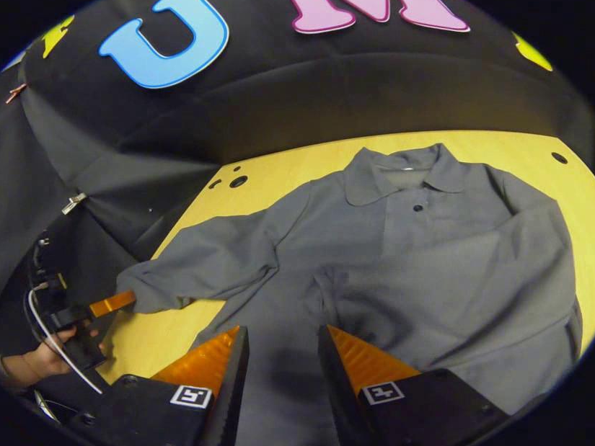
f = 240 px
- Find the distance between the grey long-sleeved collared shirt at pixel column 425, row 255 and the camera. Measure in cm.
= 24.9
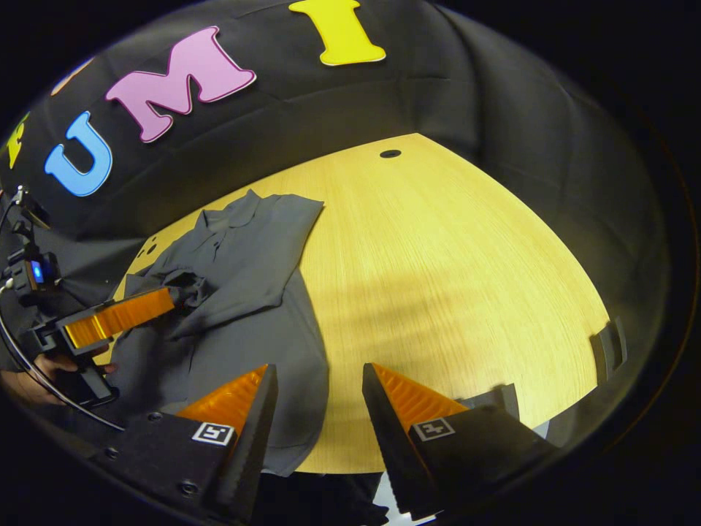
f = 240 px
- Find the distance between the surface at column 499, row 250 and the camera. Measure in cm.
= 25.2
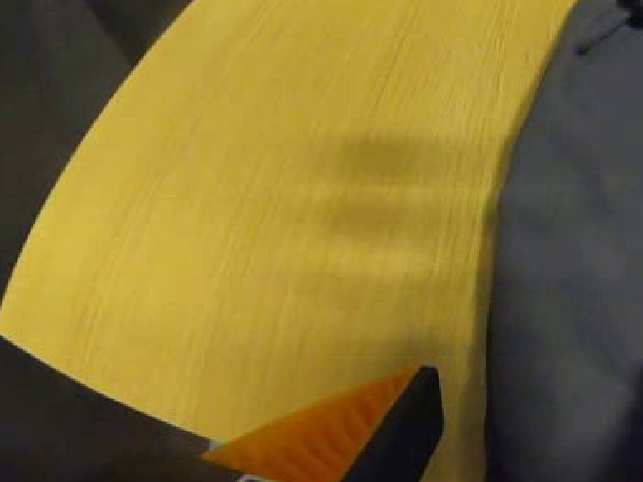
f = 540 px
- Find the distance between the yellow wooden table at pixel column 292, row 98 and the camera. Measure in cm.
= 25.8
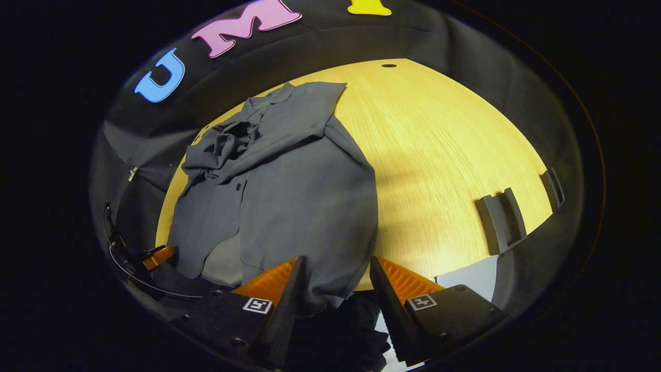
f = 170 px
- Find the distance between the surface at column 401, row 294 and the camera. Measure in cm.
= 7.2
